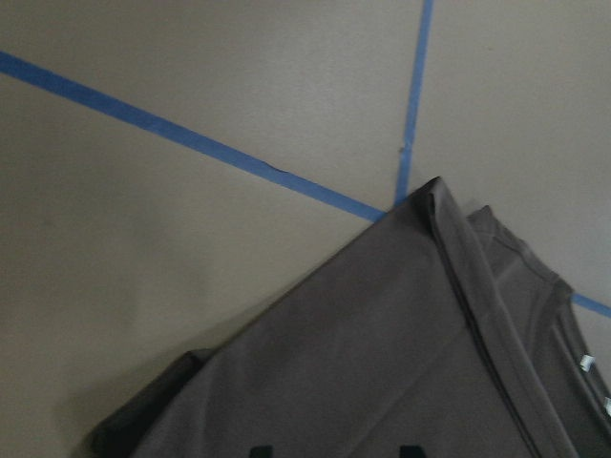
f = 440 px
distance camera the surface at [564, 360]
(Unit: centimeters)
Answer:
34.0 cm.
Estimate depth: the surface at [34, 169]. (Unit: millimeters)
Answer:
209 mm.
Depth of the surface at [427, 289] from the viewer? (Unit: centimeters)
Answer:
29.5 cm.
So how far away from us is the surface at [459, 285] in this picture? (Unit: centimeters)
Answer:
30.7 cm.
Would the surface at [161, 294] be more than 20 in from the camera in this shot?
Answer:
No.
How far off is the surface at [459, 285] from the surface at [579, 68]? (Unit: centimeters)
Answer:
26.0 cm.
